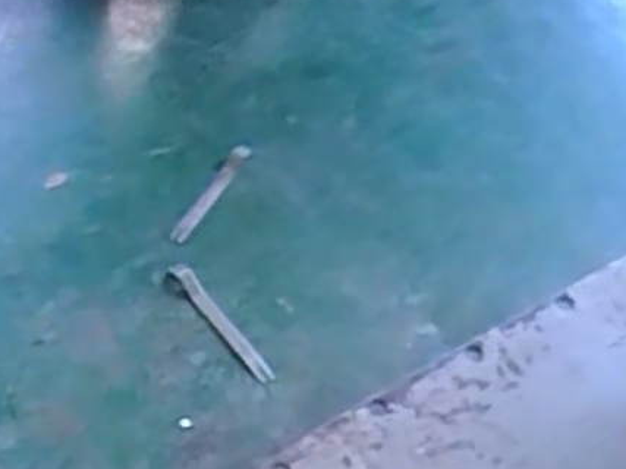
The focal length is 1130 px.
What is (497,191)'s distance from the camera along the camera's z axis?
5.863ft

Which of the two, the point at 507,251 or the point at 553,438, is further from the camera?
the point at 507,251

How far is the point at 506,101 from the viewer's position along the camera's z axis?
211.8 cm

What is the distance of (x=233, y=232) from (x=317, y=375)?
0.960ft

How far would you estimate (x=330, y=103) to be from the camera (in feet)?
6.42

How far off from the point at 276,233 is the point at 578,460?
0.61 meters

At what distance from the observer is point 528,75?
214.7 cm

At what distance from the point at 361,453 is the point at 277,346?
0.999ft

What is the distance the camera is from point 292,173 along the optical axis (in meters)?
1.83

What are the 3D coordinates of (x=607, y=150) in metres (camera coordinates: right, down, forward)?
(0.513, -0.148, 2.057)

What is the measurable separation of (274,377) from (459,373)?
0.29m

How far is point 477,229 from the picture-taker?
176.8 cm

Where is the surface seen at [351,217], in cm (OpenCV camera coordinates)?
(5.9, -2.7, 179.1)

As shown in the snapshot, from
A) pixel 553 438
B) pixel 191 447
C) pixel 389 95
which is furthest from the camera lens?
pixel 389 95

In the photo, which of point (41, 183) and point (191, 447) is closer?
point (191, 447)

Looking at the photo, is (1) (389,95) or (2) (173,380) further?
(1) (389,95)

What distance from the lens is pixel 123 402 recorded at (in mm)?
1572

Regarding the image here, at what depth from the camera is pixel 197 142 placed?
184.9 centimetres

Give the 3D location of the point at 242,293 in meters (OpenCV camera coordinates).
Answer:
(-0.106, 0.089, 1.703)

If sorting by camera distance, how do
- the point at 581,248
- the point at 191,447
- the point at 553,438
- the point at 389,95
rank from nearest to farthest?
the point at 553,438, the point at 191,447, the point at 581,248, the point at 389,95

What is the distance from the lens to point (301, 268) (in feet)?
5.68

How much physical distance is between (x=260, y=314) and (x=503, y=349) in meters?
0.38

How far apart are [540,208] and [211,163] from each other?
0.51 meters
